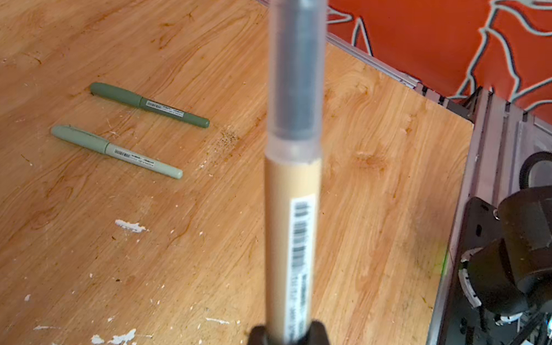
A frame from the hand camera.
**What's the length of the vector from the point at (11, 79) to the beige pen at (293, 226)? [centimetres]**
46.1 cm

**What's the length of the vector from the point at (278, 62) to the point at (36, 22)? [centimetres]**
51.9 cm

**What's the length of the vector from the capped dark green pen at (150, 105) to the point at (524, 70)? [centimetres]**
53.4 cm

